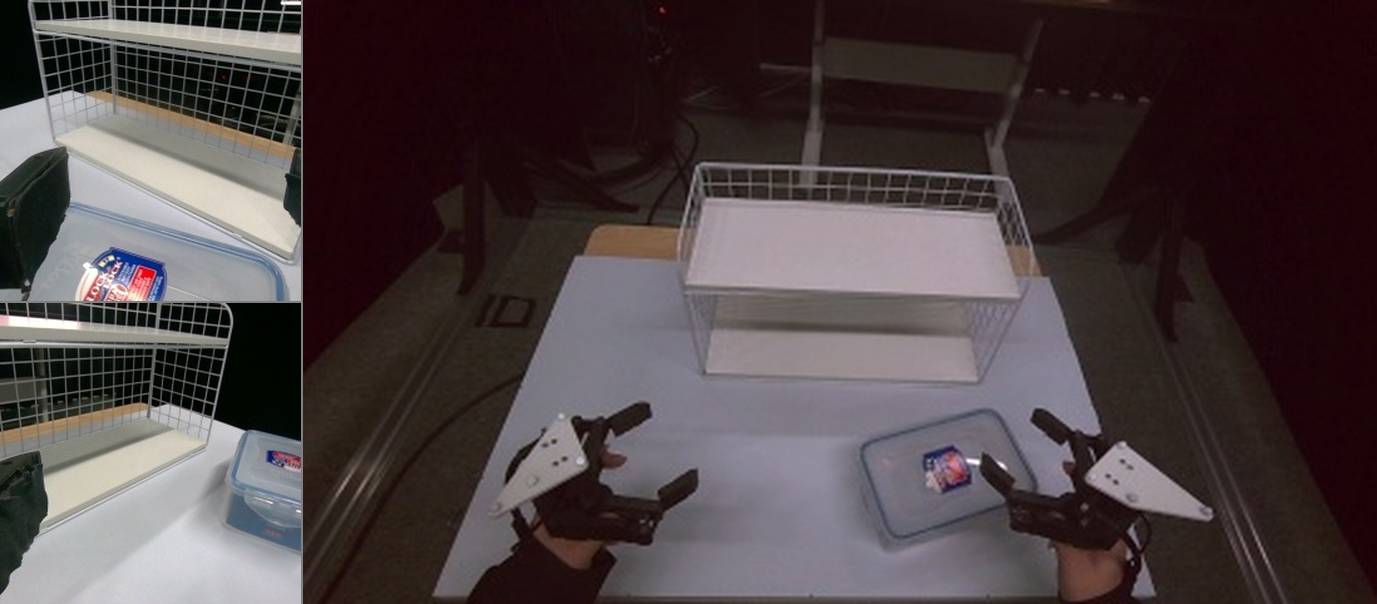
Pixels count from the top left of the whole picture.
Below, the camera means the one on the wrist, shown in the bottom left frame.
how far is the container at (275, 485) from point (6, 486) in real life
Measure in mm. Answer in a sentence.
They're about 290 millimetres apart.

What's the range from the camera to point (6, 486) (mm)? Tell me briefly.
69 millimetres or so.

Is it the container at (275, 485) or point (49, 579) that's closer to the camera? Answer in a sentence.
That's point (49, 579).

